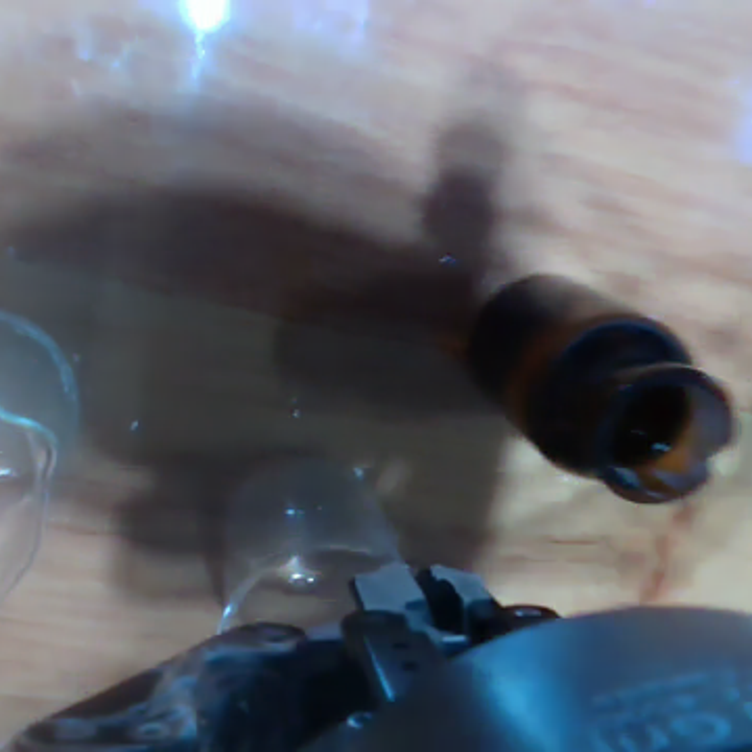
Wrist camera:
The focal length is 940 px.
the amber-brown bottle at x=594, y=379 how wide
53 mm
